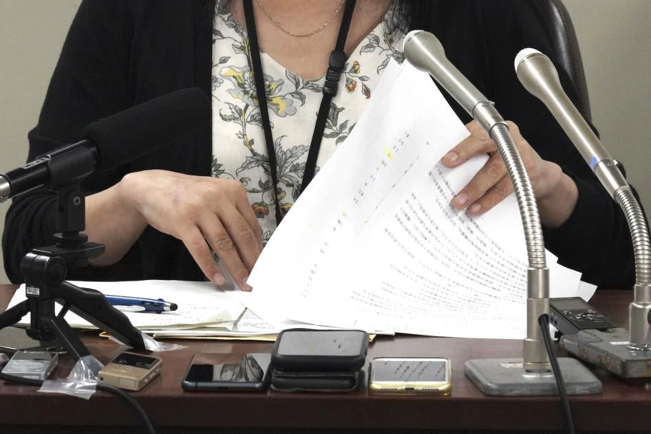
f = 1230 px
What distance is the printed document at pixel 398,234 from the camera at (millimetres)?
1246 millimetres
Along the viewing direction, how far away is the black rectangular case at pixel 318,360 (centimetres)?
98.4 centimetres
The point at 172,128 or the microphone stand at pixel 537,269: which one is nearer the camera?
the microphone stand at pixel 537,269
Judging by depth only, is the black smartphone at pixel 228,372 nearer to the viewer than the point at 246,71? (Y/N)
Y
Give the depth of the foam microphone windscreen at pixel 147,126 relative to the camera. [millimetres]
1142 millimetres
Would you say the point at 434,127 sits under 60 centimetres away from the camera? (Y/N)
N
